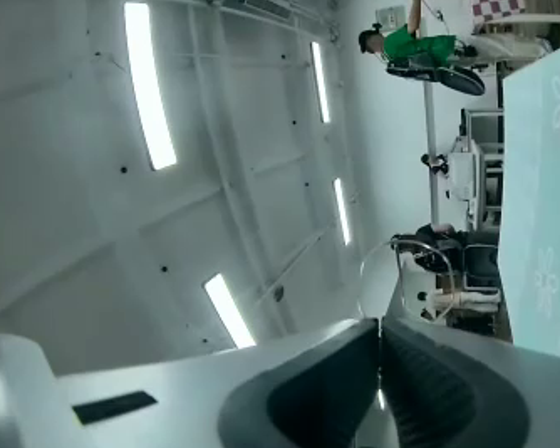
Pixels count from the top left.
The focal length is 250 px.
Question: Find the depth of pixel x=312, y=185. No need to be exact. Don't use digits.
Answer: Four hundred forty-five centimetres.

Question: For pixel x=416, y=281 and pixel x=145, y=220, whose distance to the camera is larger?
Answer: Pixel x=416, y=281.

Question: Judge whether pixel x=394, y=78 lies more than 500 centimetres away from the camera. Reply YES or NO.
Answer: NO.

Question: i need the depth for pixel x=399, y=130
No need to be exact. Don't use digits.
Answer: Four hundred four centimetres.

